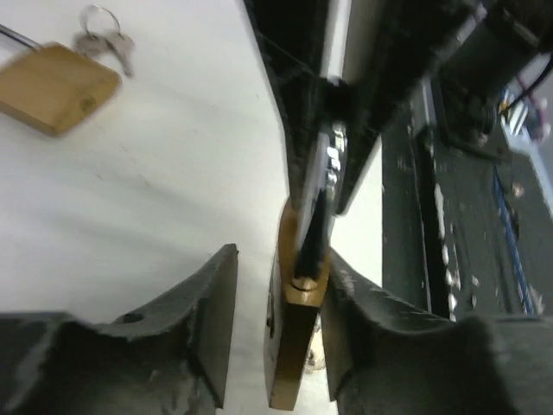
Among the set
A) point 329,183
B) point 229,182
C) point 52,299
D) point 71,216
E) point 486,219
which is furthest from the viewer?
point 486,219

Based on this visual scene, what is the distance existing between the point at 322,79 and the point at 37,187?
0.540 feet

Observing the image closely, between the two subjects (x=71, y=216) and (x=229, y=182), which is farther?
(x=229, y=182)

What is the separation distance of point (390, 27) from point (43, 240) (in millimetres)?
169

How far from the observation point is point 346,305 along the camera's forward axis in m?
0.082

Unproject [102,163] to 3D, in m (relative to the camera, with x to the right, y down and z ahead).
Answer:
(-0.100, -0.024, 0.186)

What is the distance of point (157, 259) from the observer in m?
0.167

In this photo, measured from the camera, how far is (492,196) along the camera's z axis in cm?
27.2

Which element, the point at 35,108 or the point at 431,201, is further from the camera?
the point at 431,201

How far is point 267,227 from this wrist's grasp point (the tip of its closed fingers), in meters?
0.048

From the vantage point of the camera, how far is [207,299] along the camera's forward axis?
0.086 metres

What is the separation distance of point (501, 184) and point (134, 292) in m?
0.289

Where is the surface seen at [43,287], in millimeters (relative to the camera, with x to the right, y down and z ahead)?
(-104, 35, 145)

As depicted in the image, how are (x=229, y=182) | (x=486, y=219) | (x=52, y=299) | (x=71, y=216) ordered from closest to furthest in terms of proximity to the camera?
(x=52, y=299)
(x=71, y=216)
(x=229, y=182)
(x=486, y=219)

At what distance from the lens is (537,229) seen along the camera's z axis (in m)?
0.265

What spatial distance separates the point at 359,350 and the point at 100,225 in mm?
149

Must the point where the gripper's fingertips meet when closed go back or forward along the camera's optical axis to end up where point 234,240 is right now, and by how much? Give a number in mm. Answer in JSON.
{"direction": "forward", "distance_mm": 37}

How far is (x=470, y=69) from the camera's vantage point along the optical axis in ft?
1.033

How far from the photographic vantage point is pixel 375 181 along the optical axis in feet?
0.804

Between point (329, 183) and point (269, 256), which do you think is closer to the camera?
point (329, 183)

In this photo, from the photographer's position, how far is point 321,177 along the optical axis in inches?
3.24

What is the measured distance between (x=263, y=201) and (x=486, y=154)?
21.4cm

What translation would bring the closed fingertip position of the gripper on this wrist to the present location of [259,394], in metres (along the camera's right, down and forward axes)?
(-0.007, 0.064, 0.000)

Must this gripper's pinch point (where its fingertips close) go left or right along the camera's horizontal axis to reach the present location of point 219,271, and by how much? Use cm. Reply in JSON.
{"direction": "left", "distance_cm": 1.7}

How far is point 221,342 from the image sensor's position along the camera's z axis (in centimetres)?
10.2

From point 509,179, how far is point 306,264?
282mm

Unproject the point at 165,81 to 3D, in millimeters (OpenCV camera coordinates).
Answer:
(-81, -88, 235)
